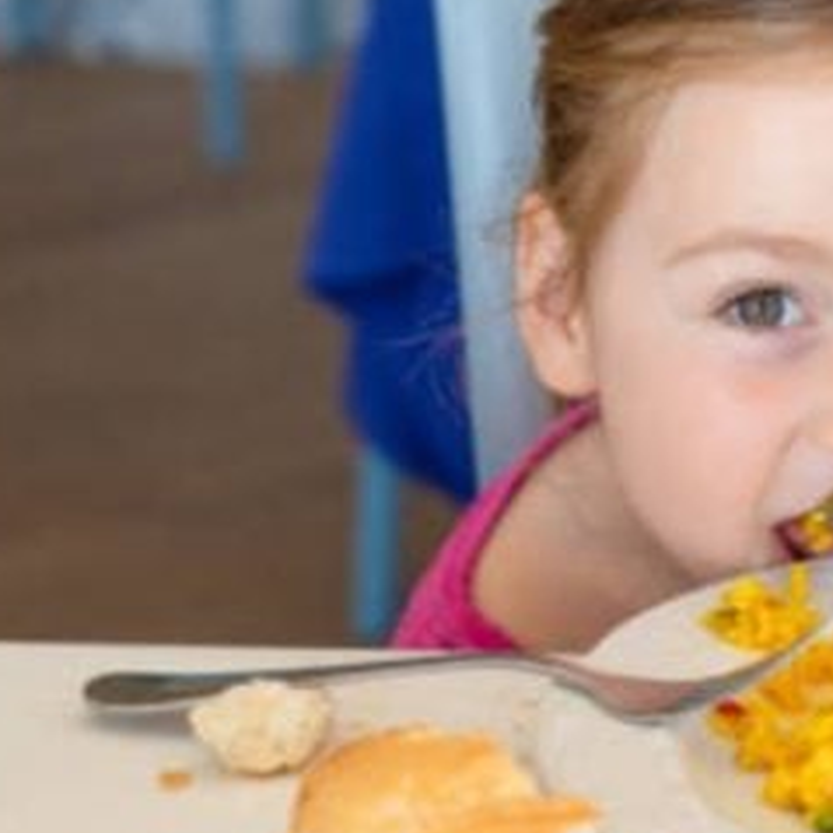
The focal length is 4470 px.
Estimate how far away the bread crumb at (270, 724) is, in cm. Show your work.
Edge pixels: (187, 723), (332, 723)
Physical span ≈ 3.7 cm
Span in pixels = 332 − 187 = 145 px
Distance from the camera = focal length × physical span / span in pixels = 4470 × 3.7 / 145 = 114.1 cm
